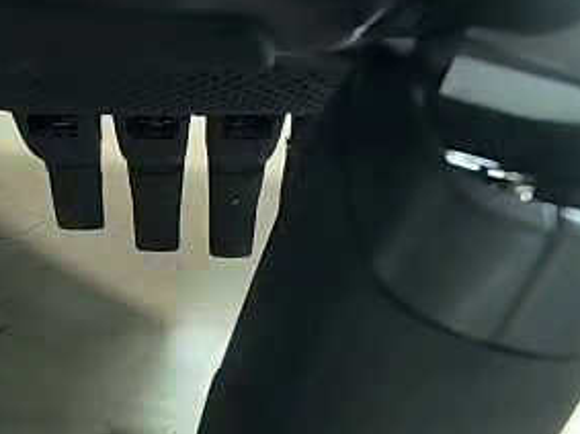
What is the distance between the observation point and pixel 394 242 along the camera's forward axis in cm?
6.5

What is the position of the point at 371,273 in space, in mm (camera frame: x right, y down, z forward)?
(8, 6, 67)

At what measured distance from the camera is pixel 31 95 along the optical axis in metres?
0.084

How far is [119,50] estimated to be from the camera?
2.70 inches

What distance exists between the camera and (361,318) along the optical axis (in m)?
0.070

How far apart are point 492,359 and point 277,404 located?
1.03 inches

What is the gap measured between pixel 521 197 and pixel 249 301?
3.7 cm

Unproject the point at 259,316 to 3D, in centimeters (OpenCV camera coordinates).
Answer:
(-0.4, 1.3, 8.2)

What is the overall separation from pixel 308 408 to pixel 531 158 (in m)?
0.038

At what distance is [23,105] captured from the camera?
90 millimetres

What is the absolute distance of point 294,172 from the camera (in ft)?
0.269

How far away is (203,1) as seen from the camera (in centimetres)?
5.7

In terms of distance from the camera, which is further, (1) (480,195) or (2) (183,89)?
(2) (183,89)

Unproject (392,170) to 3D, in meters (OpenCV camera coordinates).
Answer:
(0.010, -0.005, 0.064)

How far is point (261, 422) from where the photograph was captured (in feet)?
0.266

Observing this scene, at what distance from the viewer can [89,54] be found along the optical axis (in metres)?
0.069

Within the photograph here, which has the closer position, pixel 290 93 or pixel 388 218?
pixel 388 218

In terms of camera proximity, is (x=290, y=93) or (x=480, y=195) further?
(x=290, y=93)

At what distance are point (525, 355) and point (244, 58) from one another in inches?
1.73

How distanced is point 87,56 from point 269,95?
27 millimetres

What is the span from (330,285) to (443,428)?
21 mm
